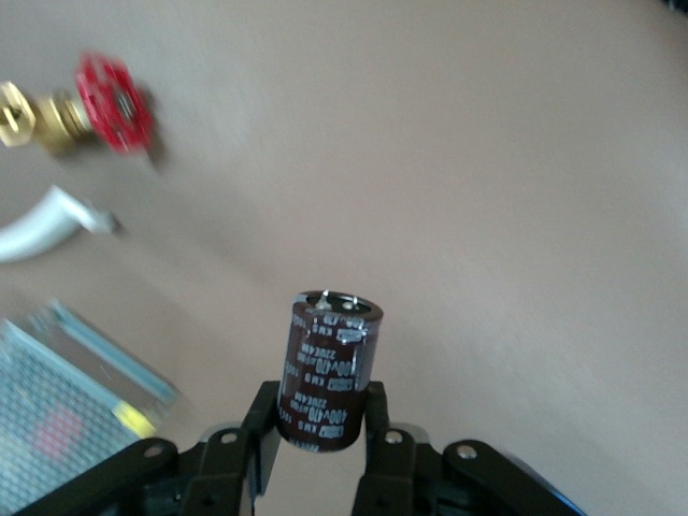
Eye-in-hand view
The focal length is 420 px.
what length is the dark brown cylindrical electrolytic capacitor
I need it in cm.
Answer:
5.1
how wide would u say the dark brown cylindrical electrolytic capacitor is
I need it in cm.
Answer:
2.8
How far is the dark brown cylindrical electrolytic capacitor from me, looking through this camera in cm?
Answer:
12.5
